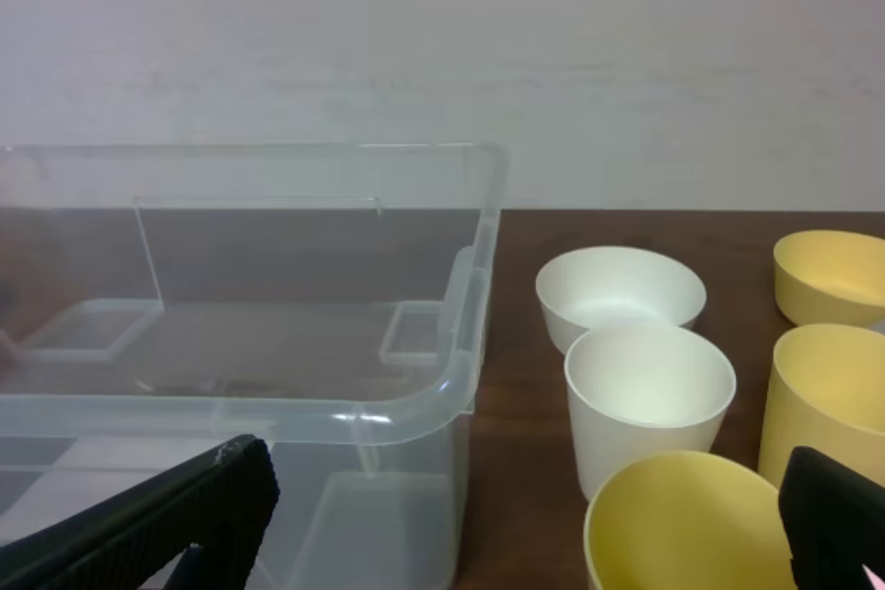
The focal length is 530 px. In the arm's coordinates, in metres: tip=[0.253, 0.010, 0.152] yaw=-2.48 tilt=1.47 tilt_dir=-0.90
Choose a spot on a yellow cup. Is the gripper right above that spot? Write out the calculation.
Yellow cup: at (697, 523)
Going straight down, the gripper lands: below the picture
Gap right in the picture ≈ 0.059 m
Gap up in the picture ≈ 0.064 m
Picture right, in the arm's axes = (cos(yaw), sin(yaw)) = (cos(-2.48), sin(-2.48)) = (-0.789, -0.614)
Picture up, in the arm's axes = (-sin(yaw), cos(yaw)) = (0.614, -0.789)
Move = gap right × picture right + gap up × picture up = 0.059 × (-0.789, -0.614) + 0.064 × (0.614, -0.789) = (-0.007, -0.087) m
Target = tip + move = (0.253, 0.010) + (-0.007, -0.087) = (0.246, -0.077) m
Distance to move = √((-0.007)² + (-0.087)²) = 0.087 m
Lined up (within 0.02 m)? 0.087 ≥ 0.02, so no
